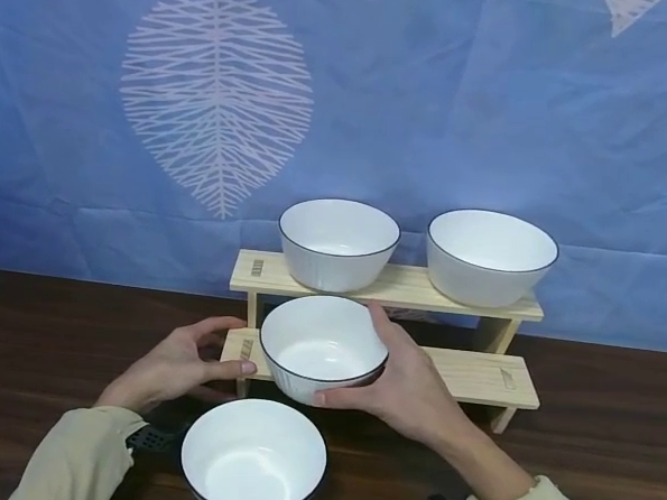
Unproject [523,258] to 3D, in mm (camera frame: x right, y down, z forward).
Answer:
(167, 10, 496)

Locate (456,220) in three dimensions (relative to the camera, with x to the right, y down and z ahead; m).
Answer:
(0.116, -0.030, 0.532)

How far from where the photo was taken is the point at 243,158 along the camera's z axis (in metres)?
0.512

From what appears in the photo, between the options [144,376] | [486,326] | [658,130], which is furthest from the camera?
[486,326]

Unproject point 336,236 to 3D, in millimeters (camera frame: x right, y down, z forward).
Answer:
(3, -13, 497)

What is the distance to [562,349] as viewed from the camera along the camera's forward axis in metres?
0.727

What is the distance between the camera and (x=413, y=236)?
1.868ft

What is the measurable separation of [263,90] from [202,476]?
363 mm

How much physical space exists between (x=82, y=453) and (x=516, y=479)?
0.984ft

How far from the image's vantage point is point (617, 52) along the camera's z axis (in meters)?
0.444

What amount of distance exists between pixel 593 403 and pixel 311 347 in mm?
367

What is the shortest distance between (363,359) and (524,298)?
0.165 meters

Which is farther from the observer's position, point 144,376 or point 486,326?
point 486,326

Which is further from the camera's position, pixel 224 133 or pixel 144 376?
pixel 224 133

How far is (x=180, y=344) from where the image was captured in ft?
1.506

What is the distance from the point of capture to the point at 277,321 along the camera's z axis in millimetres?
463

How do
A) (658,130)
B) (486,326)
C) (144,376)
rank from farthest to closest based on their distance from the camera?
1. (486,326)
2. (658,130)
3. (144,376)

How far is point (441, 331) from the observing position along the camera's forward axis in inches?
25.21

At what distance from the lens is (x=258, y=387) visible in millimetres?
540

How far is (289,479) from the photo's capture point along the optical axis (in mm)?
433

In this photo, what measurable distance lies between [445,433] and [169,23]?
1.308ft

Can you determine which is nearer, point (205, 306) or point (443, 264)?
point (443, 264)

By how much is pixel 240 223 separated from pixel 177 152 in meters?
0.108
